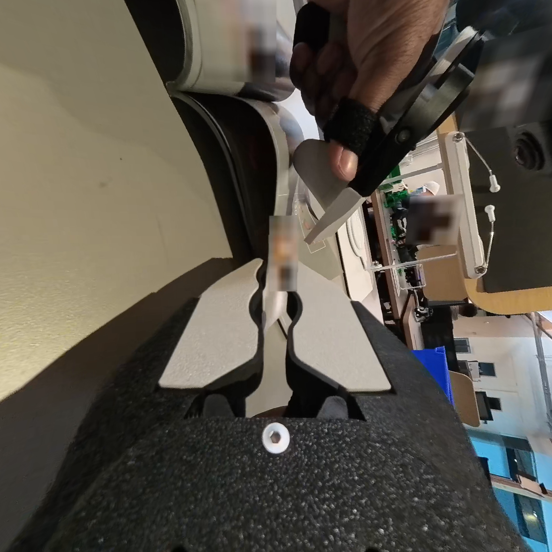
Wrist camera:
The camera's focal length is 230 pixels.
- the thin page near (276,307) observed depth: 154 mm
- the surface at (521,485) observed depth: 3875 mm
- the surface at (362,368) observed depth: 69 mm
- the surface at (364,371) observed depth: 69 mm
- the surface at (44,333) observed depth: 78 mm
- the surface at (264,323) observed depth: 143 mm
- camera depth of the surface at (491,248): 339 mm
